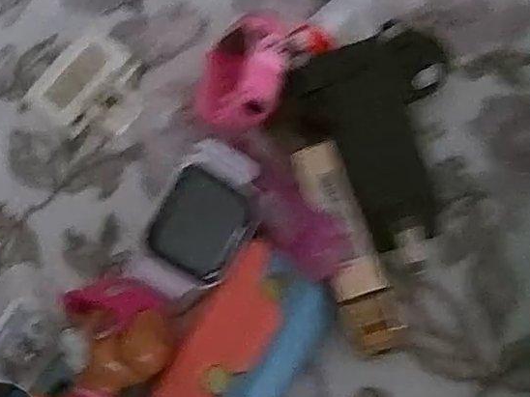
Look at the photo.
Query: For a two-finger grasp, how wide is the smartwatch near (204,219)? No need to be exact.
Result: 33 mm
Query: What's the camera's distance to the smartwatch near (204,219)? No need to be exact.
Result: 203 mm
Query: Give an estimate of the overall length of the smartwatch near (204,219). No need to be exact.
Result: 57 mm
